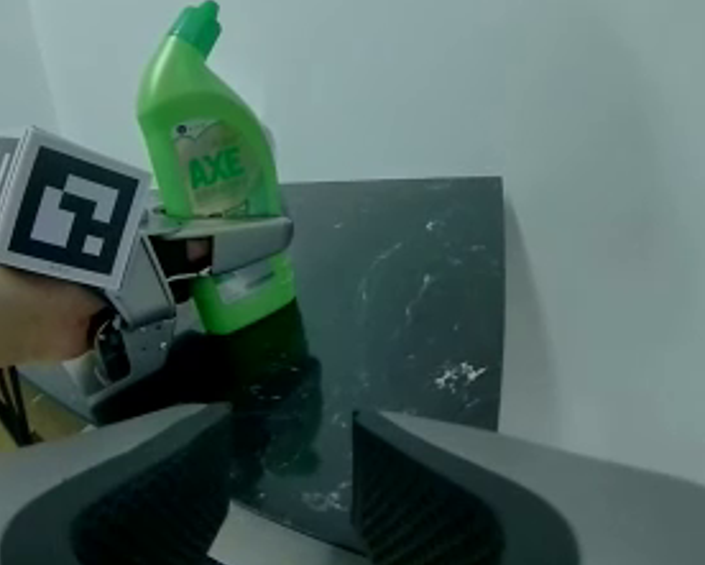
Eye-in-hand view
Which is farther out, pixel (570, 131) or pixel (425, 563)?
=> pixel (570, 131)
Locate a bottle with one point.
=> (208, 190)
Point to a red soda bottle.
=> I don't see the red soda bottle anywhere in the frame.
